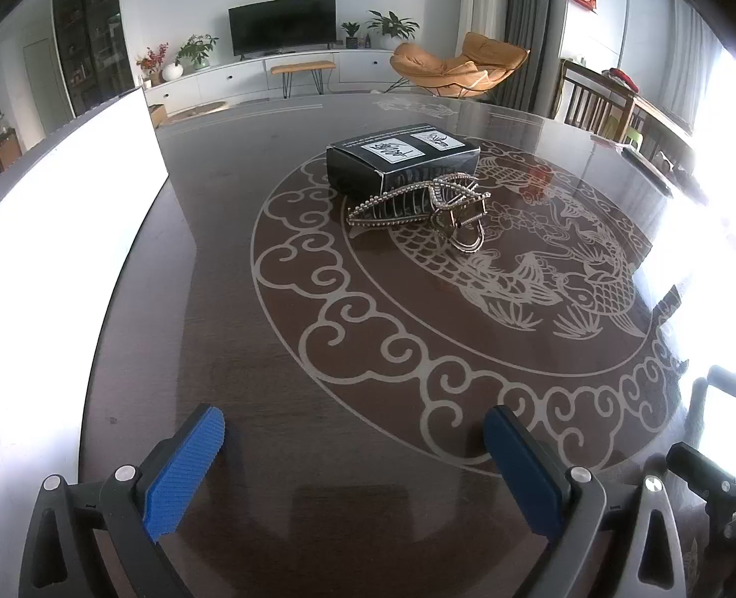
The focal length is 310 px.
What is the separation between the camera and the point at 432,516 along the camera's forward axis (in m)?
0.089

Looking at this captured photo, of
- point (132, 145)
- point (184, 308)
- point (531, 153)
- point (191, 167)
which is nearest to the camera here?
point (184, 308)

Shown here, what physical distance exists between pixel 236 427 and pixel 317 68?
2.577 meters

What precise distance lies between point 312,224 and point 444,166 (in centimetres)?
9.5

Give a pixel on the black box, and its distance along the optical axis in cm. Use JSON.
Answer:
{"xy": [402, 160], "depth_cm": 17.5}

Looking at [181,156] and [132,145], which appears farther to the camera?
[181,156]

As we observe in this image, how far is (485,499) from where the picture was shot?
0.092m

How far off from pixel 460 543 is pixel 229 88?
2.963m

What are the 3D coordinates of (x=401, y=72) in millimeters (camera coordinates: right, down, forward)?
(229, -1423, 1552)

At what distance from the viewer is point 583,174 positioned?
28.7 centimetres

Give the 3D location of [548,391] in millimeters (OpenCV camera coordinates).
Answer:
(83, 41, 120)

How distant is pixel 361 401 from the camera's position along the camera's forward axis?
11.6 centimetres

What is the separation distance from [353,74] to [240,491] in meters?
2.829

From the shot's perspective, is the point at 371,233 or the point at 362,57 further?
the point at 362,57

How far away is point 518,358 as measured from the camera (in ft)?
0.428

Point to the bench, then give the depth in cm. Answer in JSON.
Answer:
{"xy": [311, 66], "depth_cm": 186.7}

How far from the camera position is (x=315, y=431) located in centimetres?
10.8

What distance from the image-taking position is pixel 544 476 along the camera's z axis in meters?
0.063

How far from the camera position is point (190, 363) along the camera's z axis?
4.83 inches

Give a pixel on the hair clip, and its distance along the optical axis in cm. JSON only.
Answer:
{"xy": [420, 205], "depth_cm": 18.5}
